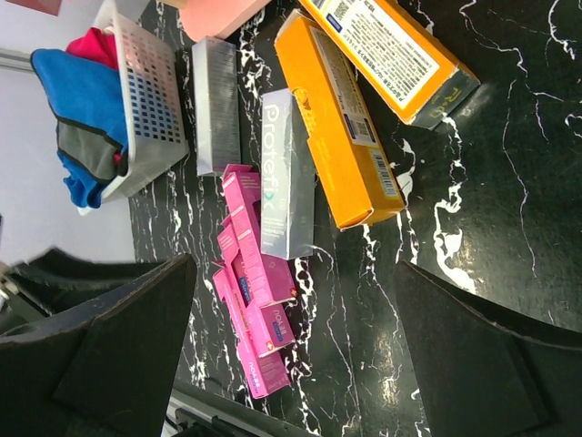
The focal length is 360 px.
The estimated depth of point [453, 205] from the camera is 271mm.
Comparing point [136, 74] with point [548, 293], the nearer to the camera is point [548, 293].
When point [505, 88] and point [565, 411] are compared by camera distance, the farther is point [505, 88].
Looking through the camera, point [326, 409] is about 387mm away.
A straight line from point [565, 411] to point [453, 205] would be 232mm long.
